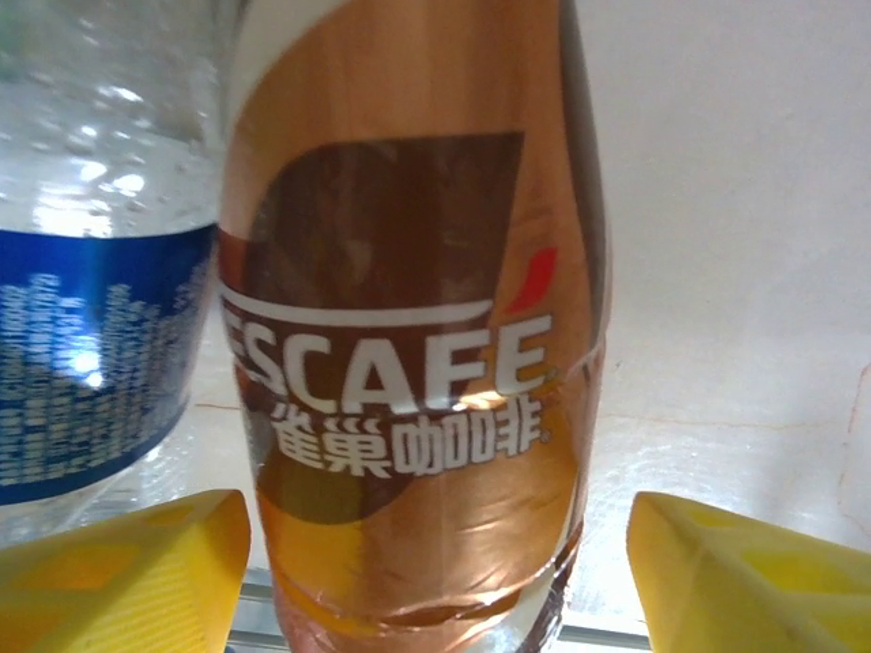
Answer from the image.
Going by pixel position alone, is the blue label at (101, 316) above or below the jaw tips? above
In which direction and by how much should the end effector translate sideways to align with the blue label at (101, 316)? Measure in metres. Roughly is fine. left: 0.04
